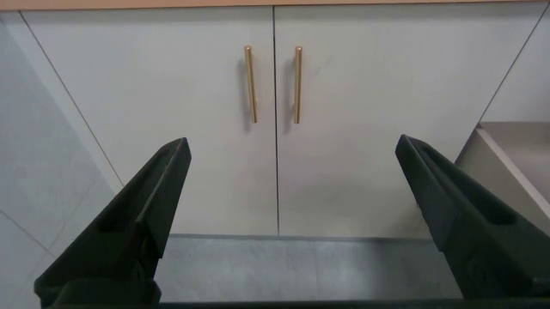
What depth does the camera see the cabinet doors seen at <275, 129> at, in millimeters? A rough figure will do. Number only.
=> 561
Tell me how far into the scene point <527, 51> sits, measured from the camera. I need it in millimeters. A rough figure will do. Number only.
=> 437
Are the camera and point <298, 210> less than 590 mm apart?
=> Nope
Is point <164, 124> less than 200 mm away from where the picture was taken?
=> Nope
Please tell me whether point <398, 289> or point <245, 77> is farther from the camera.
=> point <398, 289>
